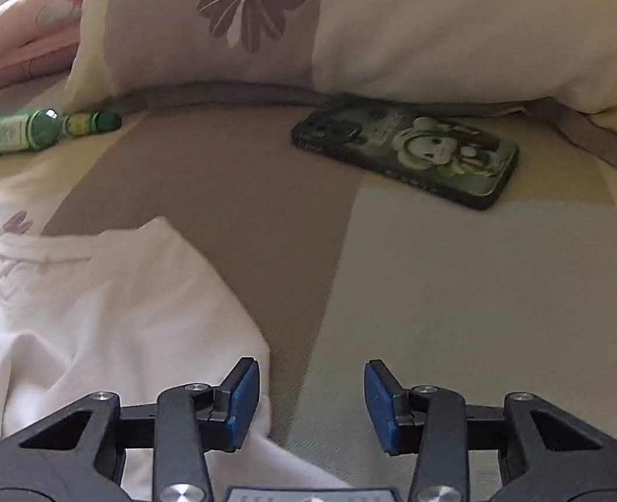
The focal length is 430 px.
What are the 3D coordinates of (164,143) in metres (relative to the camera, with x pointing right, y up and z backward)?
(-0.127, 0.095, -0.363)

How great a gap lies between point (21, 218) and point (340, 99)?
0.971 feet

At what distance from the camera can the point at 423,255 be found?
227 millimetres

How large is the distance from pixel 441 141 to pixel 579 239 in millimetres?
119

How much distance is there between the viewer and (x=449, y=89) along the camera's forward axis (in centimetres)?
30.5

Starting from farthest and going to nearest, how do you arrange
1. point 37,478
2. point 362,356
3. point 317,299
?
point 317,299 > point 362,356 > point 37,478

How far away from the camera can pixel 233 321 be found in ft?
0.655

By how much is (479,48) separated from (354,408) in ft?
0.833

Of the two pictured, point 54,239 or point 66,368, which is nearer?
point 66,368

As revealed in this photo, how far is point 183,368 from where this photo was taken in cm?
18.0

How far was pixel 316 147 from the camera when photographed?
31.1 centimetres

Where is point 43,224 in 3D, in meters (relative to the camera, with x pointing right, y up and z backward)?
(-0.216, 0.024, -0.309)

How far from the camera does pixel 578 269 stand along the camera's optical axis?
203 millimetres

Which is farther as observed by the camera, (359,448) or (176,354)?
(176,354)

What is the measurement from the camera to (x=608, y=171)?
0.836 ft

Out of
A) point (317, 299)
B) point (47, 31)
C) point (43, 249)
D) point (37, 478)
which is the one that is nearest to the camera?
point (37, 478)

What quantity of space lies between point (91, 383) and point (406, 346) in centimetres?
14.4

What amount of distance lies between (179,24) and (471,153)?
0.908 feet

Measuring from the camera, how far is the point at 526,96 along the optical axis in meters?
0.283

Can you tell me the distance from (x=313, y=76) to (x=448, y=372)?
0.262 m

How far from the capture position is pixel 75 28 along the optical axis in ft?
2.045

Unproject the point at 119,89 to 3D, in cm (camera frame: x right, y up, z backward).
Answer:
(-20.5, 17.7, -42.1)

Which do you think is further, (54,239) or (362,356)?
(54,239)
